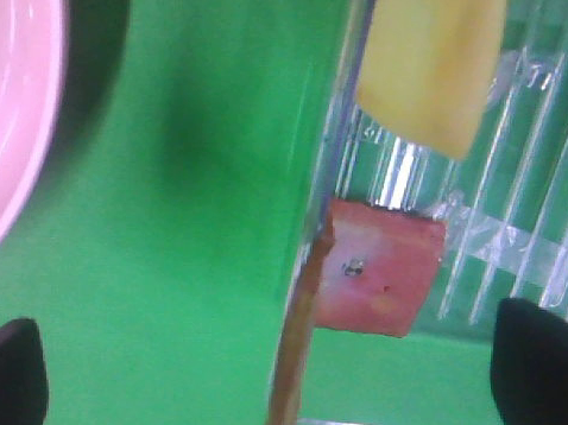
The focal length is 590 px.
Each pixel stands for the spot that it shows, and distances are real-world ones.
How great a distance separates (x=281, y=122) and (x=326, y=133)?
0.047ft

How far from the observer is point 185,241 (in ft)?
0.638

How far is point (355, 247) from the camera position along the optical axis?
0.191m

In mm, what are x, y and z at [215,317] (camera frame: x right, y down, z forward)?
(-24, 36, 206)

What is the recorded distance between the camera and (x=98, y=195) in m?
0.186

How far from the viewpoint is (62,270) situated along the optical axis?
7.66 inches

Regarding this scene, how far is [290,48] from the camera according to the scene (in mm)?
175

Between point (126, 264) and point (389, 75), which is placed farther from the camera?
point (126, 264)

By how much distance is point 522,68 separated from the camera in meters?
0.182

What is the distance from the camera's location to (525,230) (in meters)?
0.199

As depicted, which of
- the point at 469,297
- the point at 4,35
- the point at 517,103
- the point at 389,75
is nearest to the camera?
the point at 389,75

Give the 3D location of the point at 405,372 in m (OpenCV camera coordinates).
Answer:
(0.044, 0.058, 0.220)

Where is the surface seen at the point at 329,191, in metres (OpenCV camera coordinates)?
(0.014, -0.007, 0.188)

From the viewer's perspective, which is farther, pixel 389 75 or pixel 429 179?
pixel 429 179

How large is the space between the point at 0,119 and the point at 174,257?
68mm

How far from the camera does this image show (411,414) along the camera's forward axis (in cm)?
22.7

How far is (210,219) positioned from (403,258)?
0.063 meters

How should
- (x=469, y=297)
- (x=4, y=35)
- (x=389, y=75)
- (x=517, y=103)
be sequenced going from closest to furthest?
1. (x=389, y=75)
2. (x=4, y=35)
3. (x=517, y=103)
4. (x=469, y=297)

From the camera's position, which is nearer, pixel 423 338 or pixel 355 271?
pixel 355 271

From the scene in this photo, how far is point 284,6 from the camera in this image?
0.171 metres

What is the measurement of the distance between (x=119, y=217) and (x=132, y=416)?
0.255 feet

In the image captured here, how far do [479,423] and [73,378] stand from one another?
0.495ft
